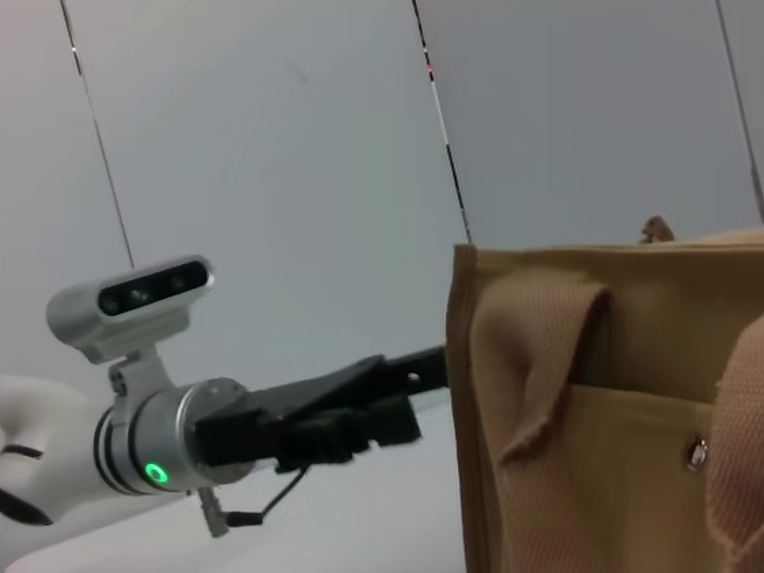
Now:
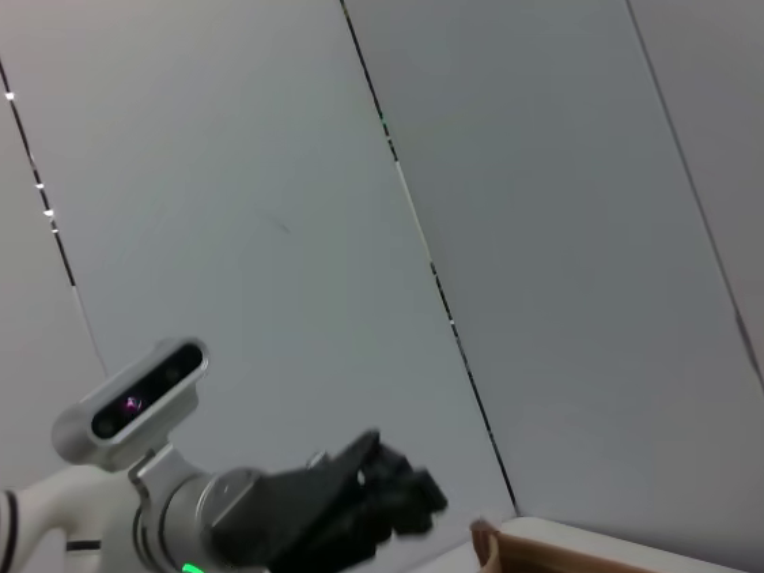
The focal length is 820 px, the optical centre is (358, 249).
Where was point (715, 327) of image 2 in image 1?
[729, 181]
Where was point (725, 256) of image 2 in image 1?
[749, 108]
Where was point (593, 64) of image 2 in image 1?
out of view
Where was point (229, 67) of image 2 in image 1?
out of view
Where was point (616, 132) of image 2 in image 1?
out of view
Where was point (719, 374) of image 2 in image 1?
[726, 229]
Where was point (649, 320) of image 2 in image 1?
[662, 178]
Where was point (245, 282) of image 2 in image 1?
[260, 127]
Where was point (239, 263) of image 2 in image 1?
[257, 107]
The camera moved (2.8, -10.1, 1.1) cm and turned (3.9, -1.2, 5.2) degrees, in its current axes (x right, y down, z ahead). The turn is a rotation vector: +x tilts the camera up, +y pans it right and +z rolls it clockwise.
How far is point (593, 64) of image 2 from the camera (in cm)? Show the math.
Same point in image 1: out of view, so can't triangulate
Estimated depth ≈ 71.2 cm
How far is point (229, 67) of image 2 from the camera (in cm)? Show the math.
Same point in image 1: out of view, so can't triangulate
Estimated depth ≈ 94.9 cm
